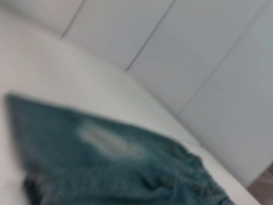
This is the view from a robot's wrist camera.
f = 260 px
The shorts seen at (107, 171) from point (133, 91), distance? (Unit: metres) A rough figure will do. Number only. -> 0.72
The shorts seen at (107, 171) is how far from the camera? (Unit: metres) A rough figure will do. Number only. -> 0.37
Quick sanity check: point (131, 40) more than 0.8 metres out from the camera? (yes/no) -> yes
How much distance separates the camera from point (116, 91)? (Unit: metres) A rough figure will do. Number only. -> 0.89
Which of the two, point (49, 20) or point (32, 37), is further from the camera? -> point (49, 20)
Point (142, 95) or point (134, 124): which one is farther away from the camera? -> point (142, 95)
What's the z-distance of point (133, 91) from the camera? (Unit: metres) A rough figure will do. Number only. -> 1.07
